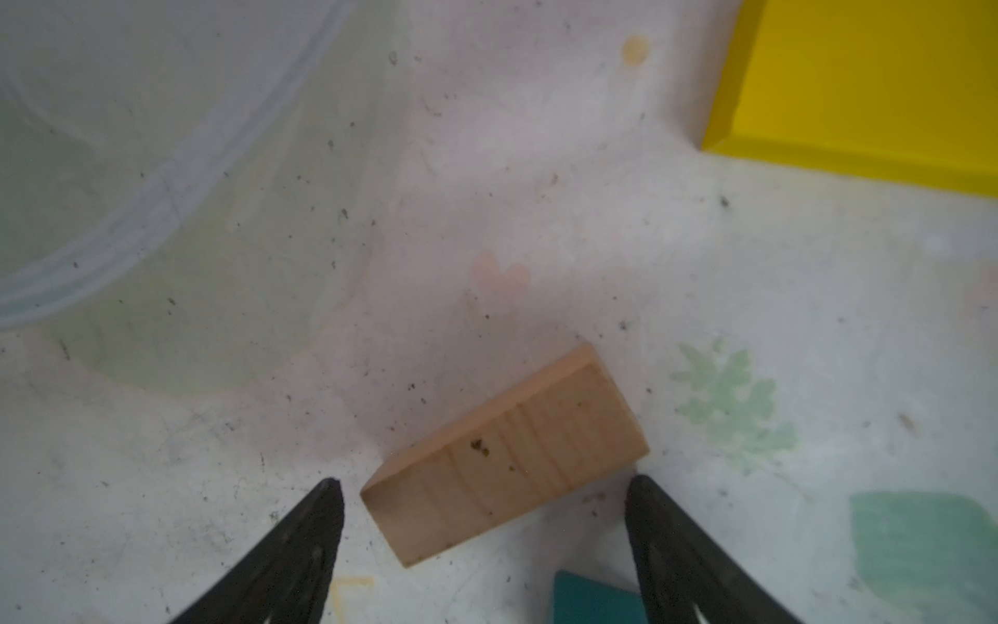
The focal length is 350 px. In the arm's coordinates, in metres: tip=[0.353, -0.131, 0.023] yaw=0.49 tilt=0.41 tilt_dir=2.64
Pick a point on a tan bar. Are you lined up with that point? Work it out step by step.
Tan bar: pixel (506, 459)
Spot straight below the gripper: (483, 503)
Error right in the picture ≈ 0.006 m
Error up in the picture ≈ 0.014 m
Picture right, in the arm's axes = (cos(yaw), sin(yaw)) = (cos(0.49), sin(0.49)) = (0.882, 0.471)
Picture up, in the arm's axes = (-sin(yaw), cos(yaw)) = (-0.471, 0.882)
Move = error right · picture right + error up · picture up = 0.006 · (0.882, 0.471) + 0.014 · (-0.471, 0.882) = (-0.001, 0.015) m
New position = tip + move = (0.353, -0.131) + (-0.001, 0.015) = (0.352, -0.116) m
Length of the move = √((-0.001)² + 0.015²) = 0.015 m
Lined up (within 0.02 m)? 0.015 < 0.02, so yes
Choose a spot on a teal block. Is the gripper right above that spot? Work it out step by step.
Teal block: pixel (589, 599)
Spot straight below the gripper: (483, 503)
Error right in the picture ≈ 0.028 m
Error up in the picture ≈ -0.028 m
Picture right, in the arm's axes = (cos(yaw), sin(yaw)) = (cos(0.49), sin(0.49)) = (0.882, 0.471)
Picture up, in the arm's axes = (-sin(yaw), cos(yaw)) = (-0.471, 0.882)
Move = error right · picture right + error up · picture up = 0.028 · (0.882, 0.471) + (-0.028) · (-0.471, 0.882) = (0.038, -0.012) m
New position = tip + move = (0.353, -0.131) + (0.038, -0.012) = (0.391, -0.143) m
Length of the move = √(0.038² + (-0.012)²) = 0.040 m
Lined up (within 0.02 m)? 0.040 ≥ 0.02, so no
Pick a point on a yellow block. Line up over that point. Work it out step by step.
Yellow block: pixel (864, 80)
Spot straight below the gripper: (483, 503)
Error right in the picture ≈ 0.071 m
Error up in the picture ≈ 0.090 m
Picture right, in the arm's axes = (cos(yaw), sin(yaw)) = (cos(0.49), sin(0.49)) = (0.882, 0.471)
Picture up, in the arm's axes = (-sin(yaw), cos(yaw)) = (-0.471, 0.882)
Move = error right · picture right + error up · picture up = 0.071 · (0.882, 0.471) + 0.090 · (-0.471, 0.882) = (0.020, 0.113) m
New position = tip + move = (0.353, -0.131) + (0.020, 0.113) = (0.373, -0.018) m
Length of the move = √(0.020² + 0.113²) = 0.115 m
Lined up to begin with (within 0.02 m)? 0.115 ≥ 0.02, so no
